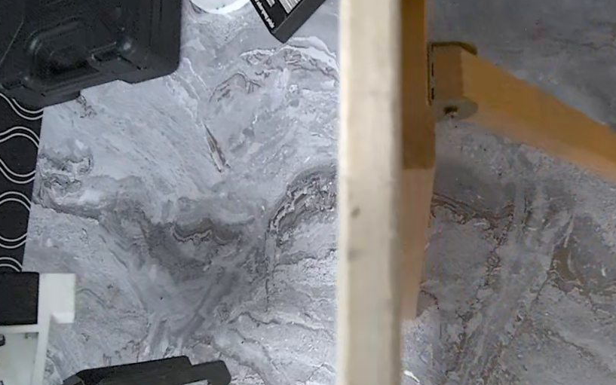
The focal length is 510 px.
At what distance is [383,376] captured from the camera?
0.06 meters

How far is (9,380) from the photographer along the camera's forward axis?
31.7 centimetres

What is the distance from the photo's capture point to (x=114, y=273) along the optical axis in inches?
22.51

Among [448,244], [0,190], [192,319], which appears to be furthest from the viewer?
[0,190]

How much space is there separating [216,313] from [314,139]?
0.18 metres

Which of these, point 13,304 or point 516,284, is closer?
point 13,304

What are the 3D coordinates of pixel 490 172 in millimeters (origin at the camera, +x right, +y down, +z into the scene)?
(142, -14, 378)

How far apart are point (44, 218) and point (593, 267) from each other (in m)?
0.60

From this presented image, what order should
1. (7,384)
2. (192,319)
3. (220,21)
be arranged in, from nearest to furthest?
(7,384) < (192,319) < (220,21)

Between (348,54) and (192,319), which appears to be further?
(192,319)

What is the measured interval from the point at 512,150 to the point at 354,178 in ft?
1.13

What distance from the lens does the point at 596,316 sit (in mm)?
318

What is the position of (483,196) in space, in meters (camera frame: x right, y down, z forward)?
(0.136, 0.003, 0.377)

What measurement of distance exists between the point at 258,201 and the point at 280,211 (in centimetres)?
2.7

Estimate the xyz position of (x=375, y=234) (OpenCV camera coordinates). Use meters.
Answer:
(0.009, 0.005, 0.063)

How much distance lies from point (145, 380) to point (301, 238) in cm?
18.2

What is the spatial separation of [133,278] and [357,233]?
53.2 centimetres

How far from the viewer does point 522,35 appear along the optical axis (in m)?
0.39

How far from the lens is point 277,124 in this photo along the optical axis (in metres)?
0.49

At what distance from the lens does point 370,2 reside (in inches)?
2.72

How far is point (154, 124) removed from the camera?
0.58 meters

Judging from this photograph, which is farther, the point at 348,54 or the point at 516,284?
the point at 516,284

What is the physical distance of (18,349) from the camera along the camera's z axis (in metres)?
0.32
